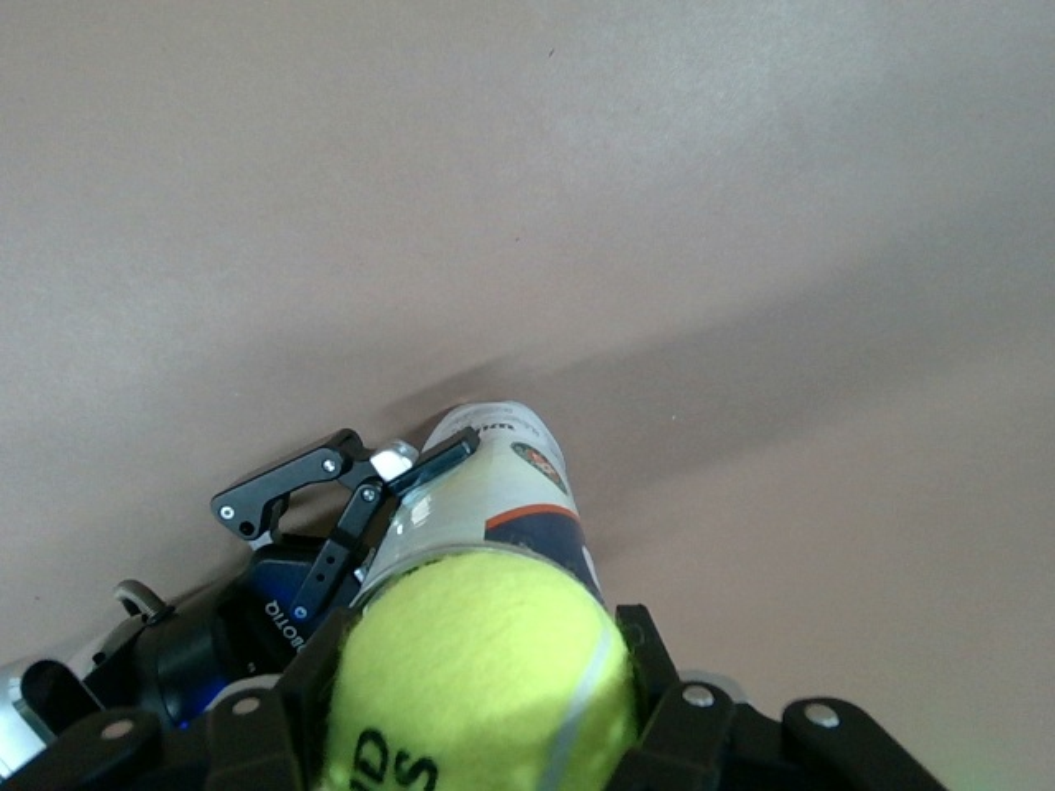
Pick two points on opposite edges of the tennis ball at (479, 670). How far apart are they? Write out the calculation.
True span ≈ 5.6 cm
Endpoints: (338, 670), (630, 670)
Span in pixels = 630 − 338 = 292 px
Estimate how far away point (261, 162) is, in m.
0.322
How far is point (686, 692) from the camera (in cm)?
11.2
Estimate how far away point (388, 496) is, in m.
0.255
